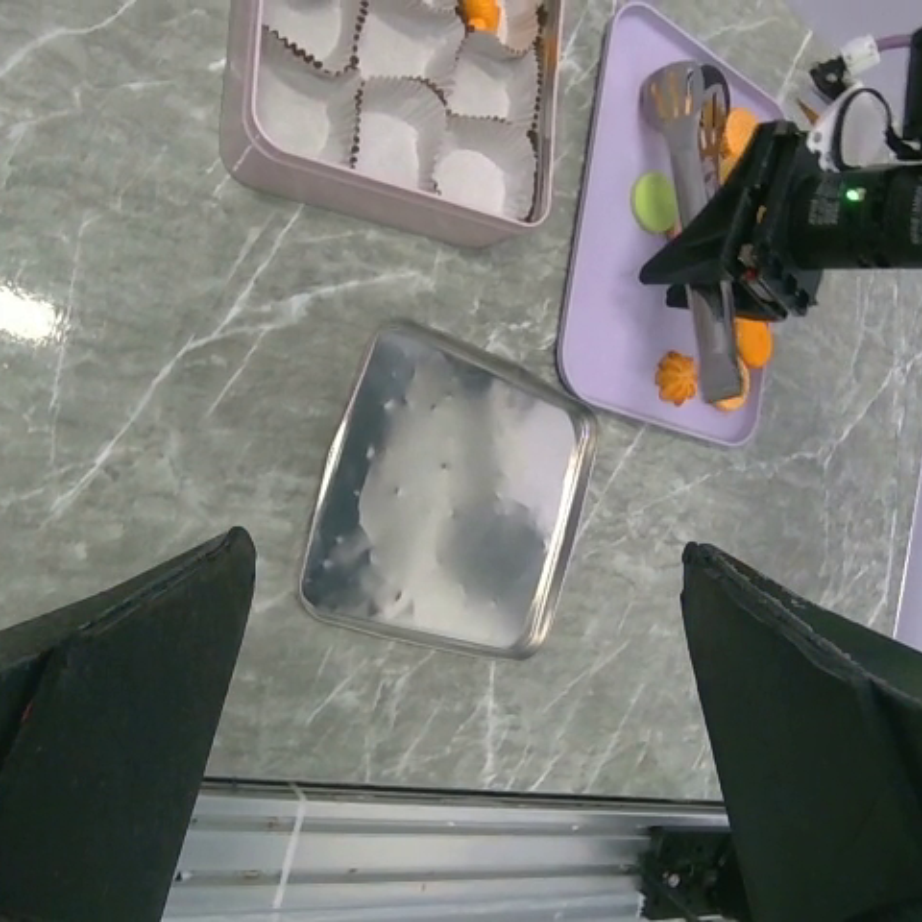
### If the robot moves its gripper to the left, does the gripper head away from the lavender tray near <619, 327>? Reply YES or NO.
YES.

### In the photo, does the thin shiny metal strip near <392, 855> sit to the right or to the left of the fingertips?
Left.

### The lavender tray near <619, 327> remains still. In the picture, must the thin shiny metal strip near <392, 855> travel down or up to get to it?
Up.

